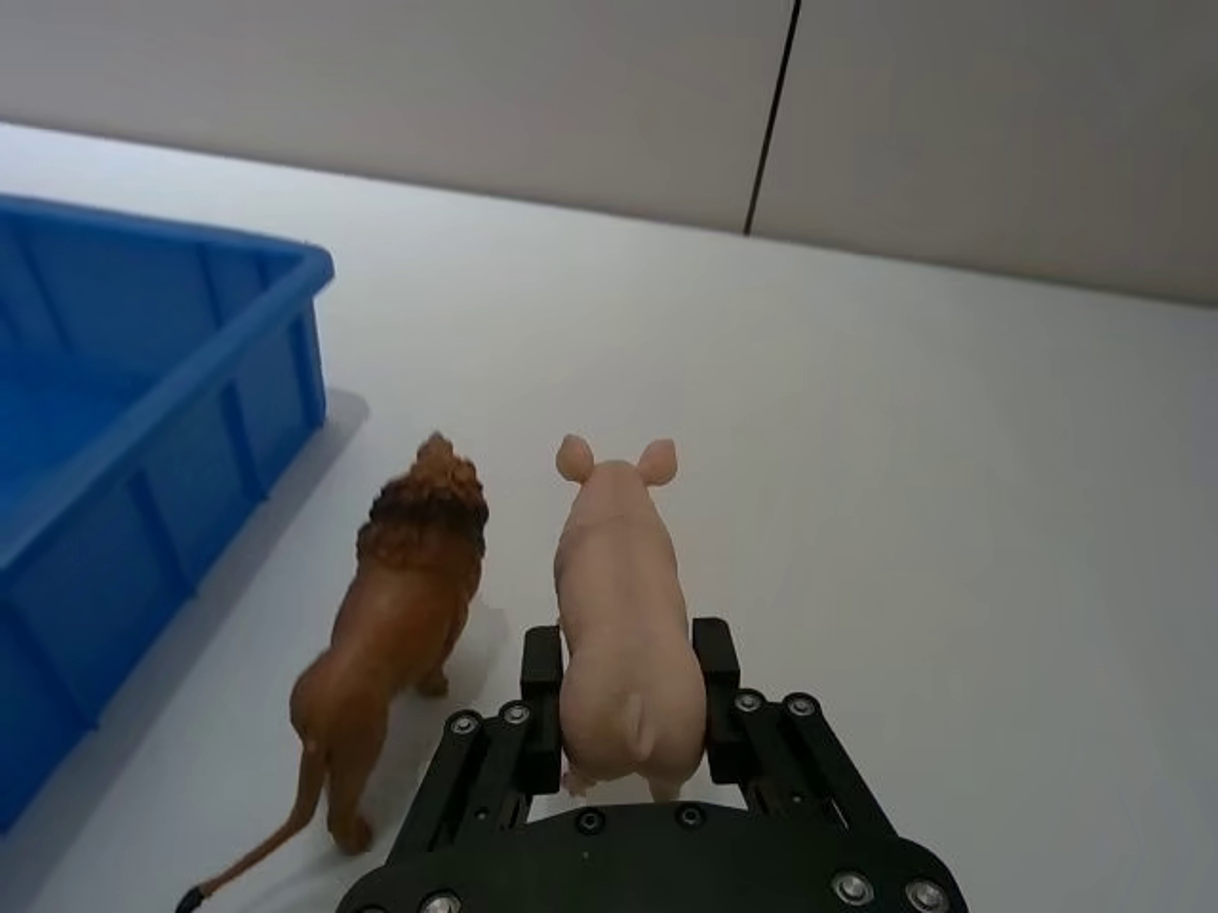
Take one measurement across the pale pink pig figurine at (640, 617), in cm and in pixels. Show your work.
True size ≈ 2.8 cm
Endpoints: (560, 621), (687, 615)
Apparent size = √((687 − 560)² + (621 − 615)²) = 127 px
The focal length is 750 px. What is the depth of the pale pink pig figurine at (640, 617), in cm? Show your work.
Distance = focal length × true size / apparent size = 750 × 2.8 / 127 = 16.5 cm
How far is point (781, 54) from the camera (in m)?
0.472
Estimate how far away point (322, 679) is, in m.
0.168
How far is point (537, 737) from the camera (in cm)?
14.4
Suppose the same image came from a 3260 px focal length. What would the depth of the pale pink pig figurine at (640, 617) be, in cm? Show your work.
Distance = focal length × true size / apparent size = 3260 × 2.8 / 127 = 71.9 cm
